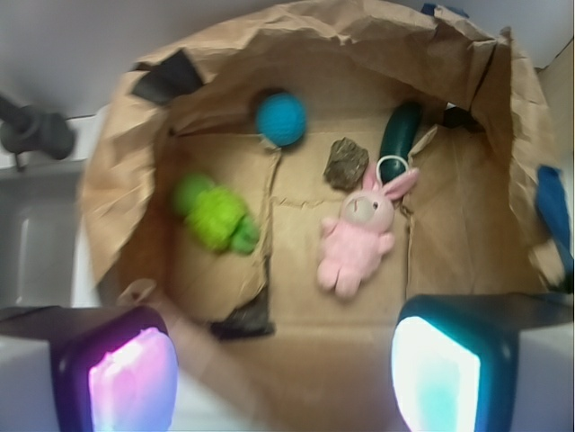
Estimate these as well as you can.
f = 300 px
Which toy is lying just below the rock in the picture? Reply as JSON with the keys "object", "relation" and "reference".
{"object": "pink bunny", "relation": "just below", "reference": "rock"}

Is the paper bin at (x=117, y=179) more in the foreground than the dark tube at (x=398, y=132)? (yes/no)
Yes.

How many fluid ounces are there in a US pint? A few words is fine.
16 US fluid ounces

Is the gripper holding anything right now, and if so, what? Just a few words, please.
Nothing, it's empty

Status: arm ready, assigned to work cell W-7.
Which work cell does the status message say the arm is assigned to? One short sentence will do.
The arm is assigned to work cell W-7.

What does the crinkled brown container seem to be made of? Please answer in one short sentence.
It seems to be made of brown paper.

